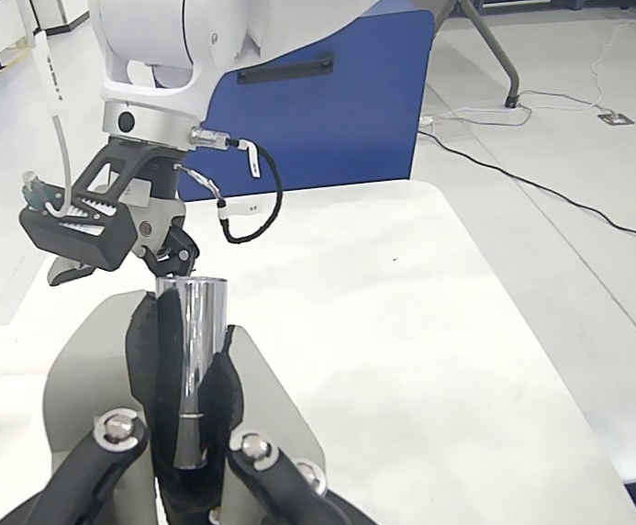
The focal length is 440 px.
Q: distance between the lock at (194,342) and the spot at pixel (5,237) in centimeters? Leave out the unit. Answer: 211.5
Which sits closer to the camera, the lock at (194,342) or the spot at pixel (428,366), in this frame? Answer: lock at (194,342)
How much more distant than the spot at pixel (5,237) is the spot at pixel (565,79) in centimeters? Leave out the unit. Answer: 124.2
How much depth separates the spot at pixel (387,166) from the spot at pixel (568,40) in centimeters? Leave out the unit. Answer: 277.8
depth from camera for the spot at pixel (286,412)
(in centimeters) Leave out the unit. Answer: 9.8
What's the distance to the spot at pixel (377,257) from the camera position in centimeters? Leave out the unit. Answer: 60.1
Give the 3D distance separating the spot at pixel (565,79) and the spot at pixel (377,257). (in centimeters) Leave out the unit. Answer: 287.0
